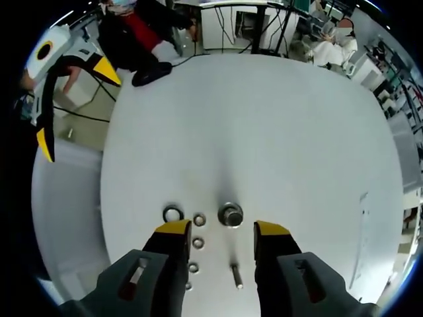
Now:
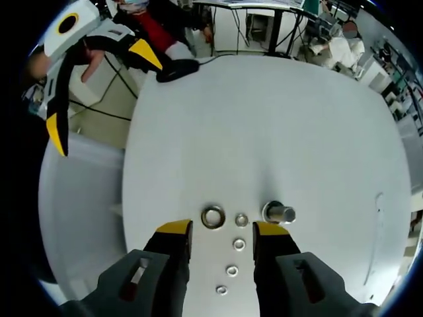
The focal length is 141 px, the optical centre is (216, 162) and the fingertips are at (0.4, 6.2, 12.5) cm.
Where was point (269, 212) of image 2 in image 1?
[224, 214]
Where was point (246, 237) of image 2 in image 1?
[205, 237]
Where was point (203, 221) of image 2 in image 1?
[164, 219]
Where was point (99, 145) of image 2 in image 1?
[80, 149]
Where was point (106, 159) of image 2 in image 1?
[87, 161]
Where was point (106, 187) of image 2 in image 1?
[87, 188]
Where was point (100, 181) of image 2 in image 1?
[82, 183]
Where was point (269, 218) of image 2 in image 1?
[223, 220]
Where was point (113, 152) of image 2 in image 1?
[93, 155]
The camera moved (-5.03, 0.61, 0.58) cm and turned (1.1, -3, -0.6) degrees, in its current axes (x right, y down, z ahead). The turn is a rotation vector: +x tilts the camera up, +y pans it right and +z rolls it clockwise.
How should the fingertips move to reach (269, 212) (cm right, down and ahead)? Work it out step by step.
In image 1: (224, 214)
Lens distortion: too large to triangulate
Depth ~ 17.0 cm
Right of the camera ~ 7.0 cm
Down from the camera ~ 6.7 cm
From the fingertips = (right, down, depth) - fingertips = (7.0, 6.7, 17.0) - (0.4, 6.2, 12.5) = (6.6, 0.5, 4.5) cm
Between the fingers? no
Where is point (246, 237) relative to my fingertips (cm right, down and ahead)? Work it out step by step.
In image 1: (205, 237)
Lens distortion: too large to triangulate
Depth ~ 18.0 cm
Right of the camera ~ 4.3 cm
Down from the camera ~ 10.9 cm
From the fingertips = (right, down, depth) - fingertips = (4.3, 10.9, 18.0) - (0.4, 6.2, 12.5) = (3.9, 4.7, 5.5) cm
Between the fingers? no
